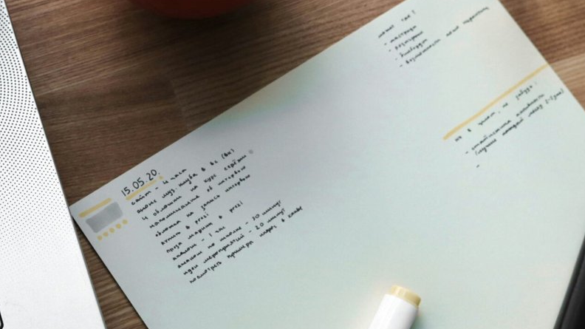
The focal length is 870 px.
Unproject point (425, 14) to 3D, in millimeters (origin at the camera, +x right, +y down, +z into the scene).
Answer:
(86, -97, 555)

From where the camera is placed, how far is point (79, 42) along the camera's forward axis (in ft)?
1.69

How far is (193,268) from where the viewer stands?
1.60ft

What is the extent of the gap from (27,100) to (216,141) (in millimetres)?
114

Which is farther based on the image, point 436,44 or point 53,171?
point 436,44

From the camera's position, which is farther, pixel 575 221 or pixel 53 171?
pixel 575 221

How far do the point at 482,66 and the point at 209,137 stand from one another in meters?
0.18

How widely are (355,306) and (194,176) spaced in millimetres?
118

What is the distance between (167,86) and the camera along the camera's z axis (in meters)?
0.52

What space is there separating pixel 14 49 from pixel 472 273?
0.29m

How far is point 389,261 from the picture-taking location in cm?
51

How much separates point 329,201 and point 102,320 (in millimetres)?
152

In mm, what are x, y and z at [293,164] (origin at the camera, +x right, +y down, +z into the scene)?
(1, 0, 515)

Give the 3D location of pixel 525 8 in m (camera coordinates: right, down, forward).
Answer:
(0.15, -0.10, 0.57)

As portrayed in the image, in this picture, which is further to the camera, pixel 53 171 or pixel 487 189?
pixel 487 189

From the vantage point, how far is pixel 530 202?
0.53m

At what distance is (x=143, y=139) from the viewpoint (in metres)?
0.51

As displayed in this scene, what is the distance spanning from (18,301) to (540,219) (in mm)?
304

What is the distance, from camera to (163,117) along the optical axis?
512mm

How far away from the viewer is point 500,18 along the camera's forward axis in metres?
0.56

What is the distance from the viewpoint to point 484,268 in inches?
20.4
